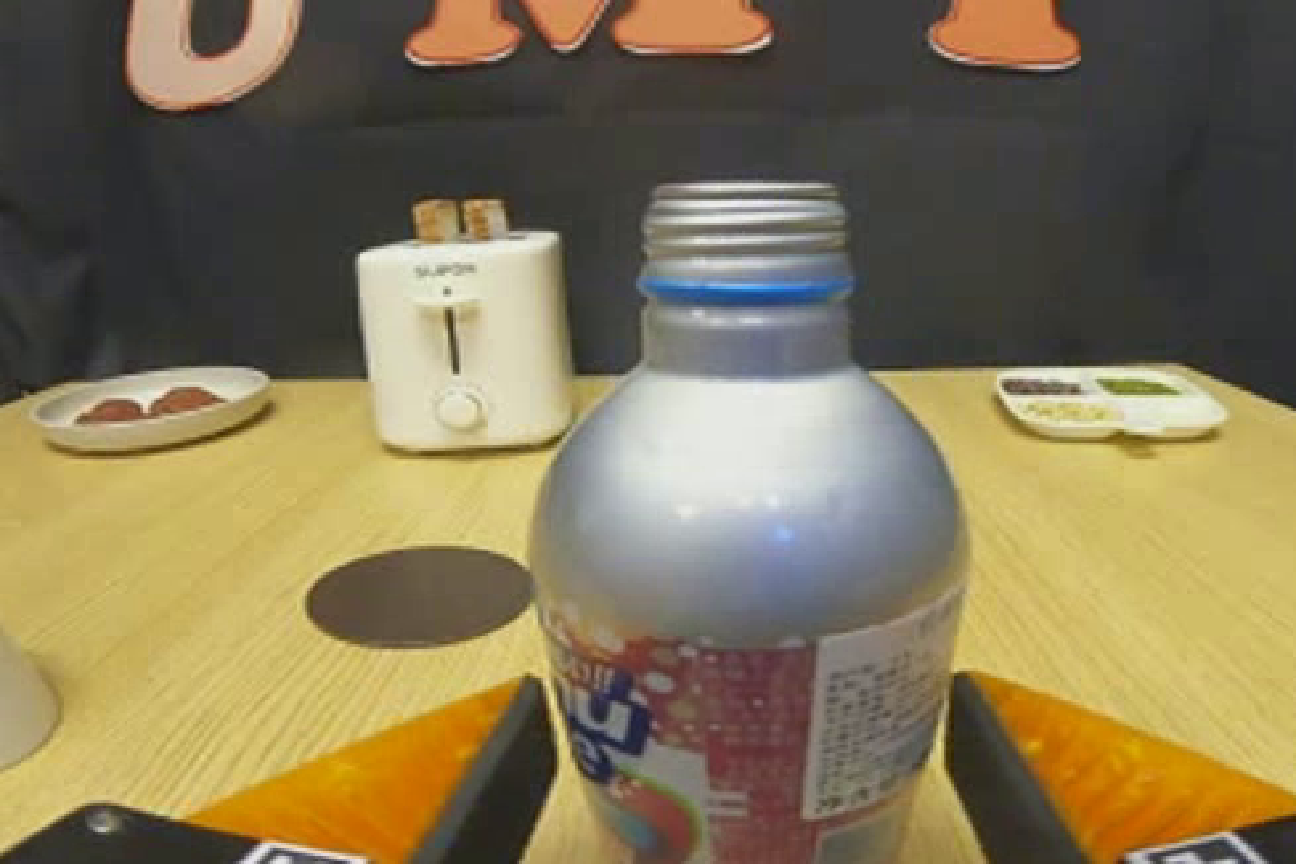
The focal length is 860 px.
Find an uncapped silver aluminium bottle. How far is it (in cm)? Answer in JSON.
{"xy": [748, 573], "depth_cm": 10.7}
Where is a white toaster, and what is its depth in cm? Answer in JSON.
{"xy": [459, 335], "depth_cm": 53.8}
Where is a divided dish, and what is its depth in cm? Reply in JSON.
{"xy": [1111, 401], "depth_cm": 59.4}
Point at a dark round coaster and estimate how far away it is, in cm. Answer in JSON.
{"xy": [420, 597], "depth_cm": 34.7}
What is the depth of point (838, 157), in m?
0.772
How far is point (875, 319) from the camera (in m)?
0.810
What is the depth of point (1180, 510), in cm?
41.8
